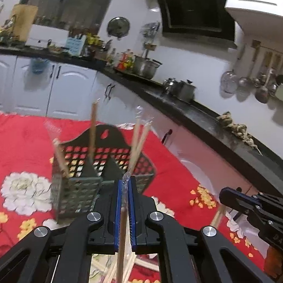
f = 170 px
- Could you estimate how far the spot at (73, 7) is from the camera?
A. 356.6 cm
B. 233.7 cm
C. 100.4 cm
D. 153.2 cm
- D
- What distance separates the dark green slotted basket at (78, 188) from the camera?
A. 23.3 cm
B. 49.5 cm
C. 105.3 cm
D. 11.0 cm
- A
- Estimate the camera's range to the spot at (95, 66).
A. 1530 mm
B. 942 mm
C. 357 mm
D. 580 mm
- A
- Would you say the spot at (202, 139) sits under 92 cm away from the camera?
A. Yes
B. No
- A
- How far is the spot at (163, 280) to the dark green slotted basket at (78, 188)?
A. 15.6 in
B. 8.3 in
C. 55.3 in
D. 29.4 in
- B
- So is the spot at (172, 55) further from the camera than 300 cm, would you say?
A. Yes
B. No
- B
